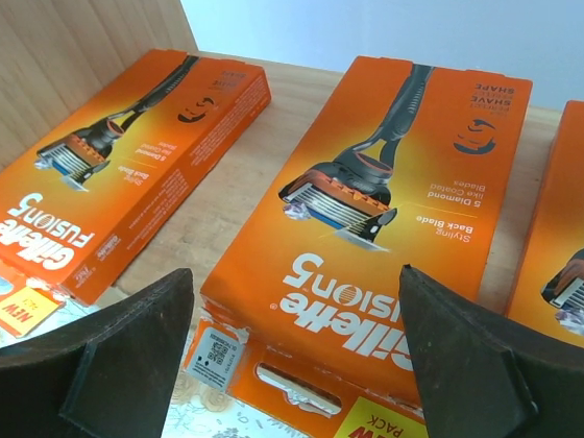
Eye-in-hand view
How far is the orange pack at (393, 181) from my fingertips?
approx. 0.071 meters

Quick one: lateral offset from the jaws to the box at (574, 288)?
right 0.099 meters

